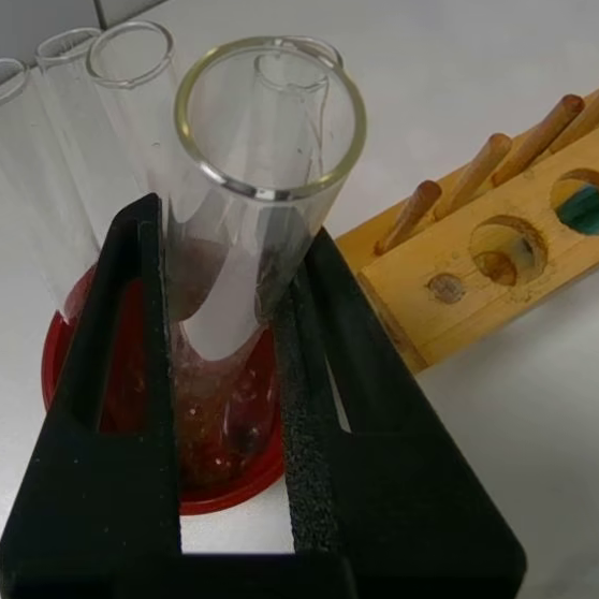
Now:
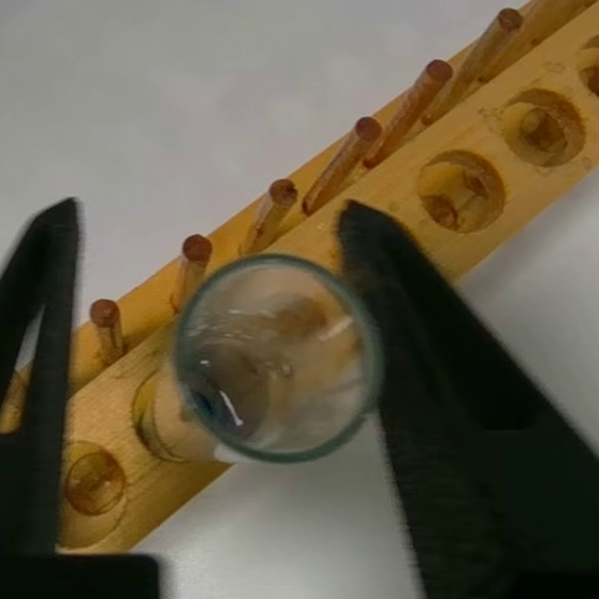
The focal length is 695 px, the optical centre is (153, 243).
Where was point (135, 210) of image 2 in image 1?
[500, 87]
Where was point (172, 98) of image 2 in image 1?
[527, 4]
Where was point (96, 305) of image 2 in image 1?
[566, 97]
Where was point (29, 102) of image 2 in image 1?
[407, 0]
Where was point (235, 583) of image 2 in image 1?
[598, 369]
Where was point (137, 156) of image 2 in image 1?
[500, 46]
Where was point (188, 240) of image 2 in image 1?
out of view
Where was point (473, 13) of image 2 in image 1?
out of view
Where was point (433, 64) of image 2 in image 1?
out of view
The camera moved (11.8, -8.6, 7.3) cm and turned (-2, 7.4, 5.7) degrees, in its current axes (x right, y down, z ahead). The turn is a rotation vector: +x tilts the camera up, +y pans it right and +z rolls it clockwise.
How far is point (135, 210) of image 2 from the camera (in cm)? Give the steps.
Match in image 1: (500, 87)
Lens distortion: small
Without the rotation = (500, 87) rotated by (2, -7.4, -5.7) degrees = (380, 42)
Shift in x = 380 - 135 = 245 px
Pixels from centre = 380 - 153 = 227 px
Depth = (focal length * move right - pixels from centre * move ahead) / shift = (695 * 11.8 - 227 * 7.3) / 245 = (8201 - 1657.1) / 245 = 6543.9 / 245 = 26.7 cm
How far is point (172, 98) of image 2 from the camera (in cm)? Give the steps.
Match in image 1: (527, 4)
Lens distortion: small
Without the rotation = (527, 4) rotated by (2, -7.4, -5.7) degrees = (397, -39)
Shift in x = 397 - 172 = 225 px
Pixels from centre = 397 - 153 = 244 px
Depth = (focal length * move right - pixels from centre * move ahead) / shift = (695 * 11.8 - 244 * 7.3) / 225 = (8201 - 1781.2) / 225 = 6419.8 / 225 = 28.5 cm
